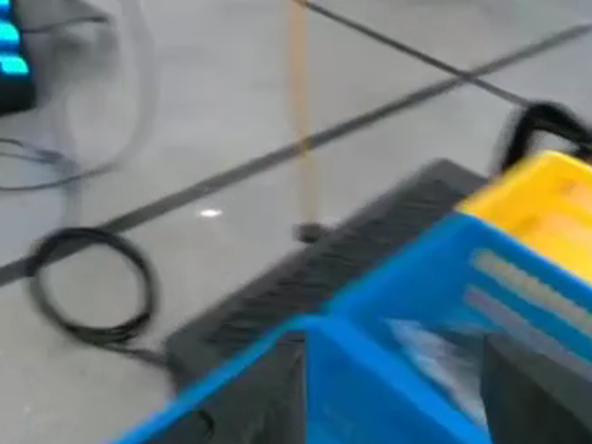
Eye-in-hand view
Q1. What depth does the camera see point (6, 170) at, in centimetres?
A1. Approximately 181.6 centimetres

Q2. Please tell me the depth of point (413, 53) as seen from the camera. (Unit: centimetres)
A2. Approximately 278.2 centimetres

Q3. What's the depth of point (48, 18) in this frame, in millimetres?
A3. Approximately 2615 millimetres

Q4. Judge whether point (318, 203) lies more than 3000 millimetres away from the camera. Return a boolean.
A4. False

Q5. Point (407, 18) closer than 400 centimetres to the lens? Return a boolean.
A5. True

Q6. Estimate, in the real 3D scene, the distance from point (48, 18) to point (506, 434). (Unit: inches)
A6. Approximately 114.5 inches

